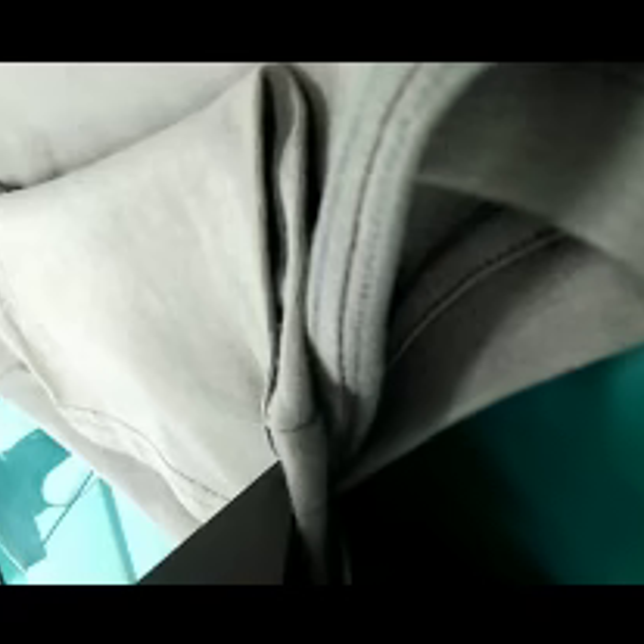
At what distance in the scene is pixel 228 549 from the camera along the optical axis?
0.11 m

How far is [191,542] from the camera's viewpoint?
113 millimetres

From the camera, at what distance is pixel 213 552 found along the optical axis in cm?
11.0

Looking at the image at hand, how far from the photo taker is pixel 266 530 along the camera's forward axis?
11.9 centimetres

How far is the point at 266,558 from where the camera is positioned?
10.9 cm

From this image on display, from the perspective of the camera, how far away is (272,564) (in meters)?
0.11

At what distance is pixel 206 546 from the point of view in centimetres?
11.2

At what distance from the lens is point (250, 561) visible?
10.8 centimetres
